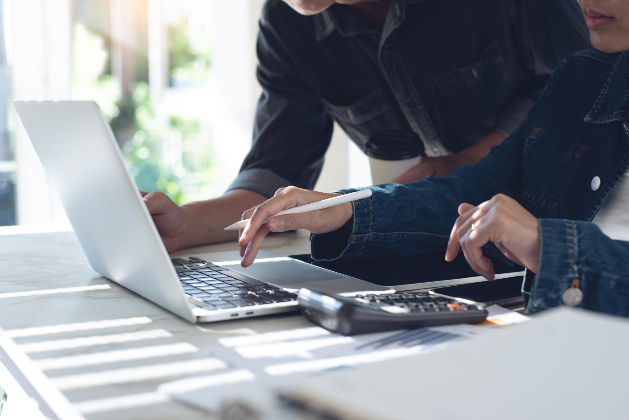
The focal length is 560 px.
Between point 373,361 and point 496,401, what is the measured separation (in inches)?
7.0

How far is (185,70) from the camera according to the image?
626 cm

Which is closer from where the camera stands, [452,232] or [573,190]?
[452,232]

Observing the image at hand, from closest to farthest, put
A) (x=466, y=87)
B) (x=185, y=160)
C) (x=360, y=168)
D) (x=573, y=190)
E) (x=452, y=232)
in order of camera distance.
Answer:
(x=452, y=232) → (x=573, y=190) → (x=466, y=87) → (x=360, y=168) → (x=185, y=160)

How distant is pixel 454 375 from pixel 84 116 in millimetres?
455

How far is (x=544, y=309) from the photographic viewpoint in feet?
1.95

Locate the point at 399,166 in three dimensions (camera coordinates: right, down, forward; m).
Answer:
(0.17, -0.09, 1.13)

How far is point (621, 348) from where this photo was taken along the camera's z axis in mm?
339

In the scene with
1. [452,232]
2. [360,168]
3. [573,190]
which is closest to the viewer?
[452,232]

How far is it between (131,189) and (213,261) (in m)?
0.37

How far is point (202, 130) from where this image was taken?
5555mm

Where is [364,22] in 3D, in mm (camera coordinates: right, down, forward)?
(120, -454, 1357)

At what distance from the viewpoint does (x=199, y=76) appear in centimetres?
631

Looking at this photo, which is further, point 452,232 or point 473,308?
point 452,232

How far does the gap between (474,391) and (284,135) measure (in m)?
1.16

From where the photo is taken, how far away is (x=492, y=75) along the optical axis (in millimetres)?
1316

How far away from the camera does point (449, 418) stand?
0.28 meters

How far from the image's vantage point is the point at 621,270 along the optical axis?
58 centimetres

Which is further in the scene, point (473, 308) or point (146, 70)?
point (146, 70)

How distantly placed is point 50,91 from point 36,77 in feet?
0.31

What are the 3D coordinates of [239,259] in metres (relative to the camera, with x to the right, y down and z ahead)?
(-0.12, 0.08, 0.92)

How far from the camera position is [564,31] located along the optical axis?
49.3 inches

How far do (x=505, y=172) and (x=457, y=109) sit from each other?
14.9 inches
